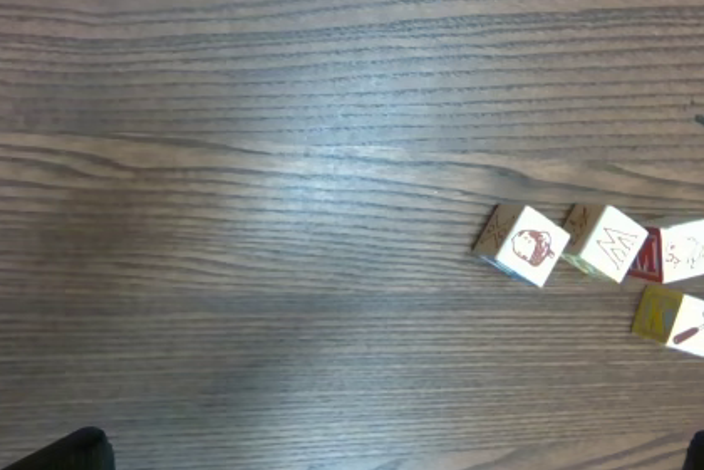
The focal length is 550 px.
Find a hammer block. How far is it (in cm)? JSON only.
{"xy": [679, 318], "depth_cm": 29.2}
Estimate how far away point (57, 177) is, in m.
0.236
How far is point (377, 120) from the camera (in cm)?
26.7
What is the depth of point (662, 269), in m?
0.285
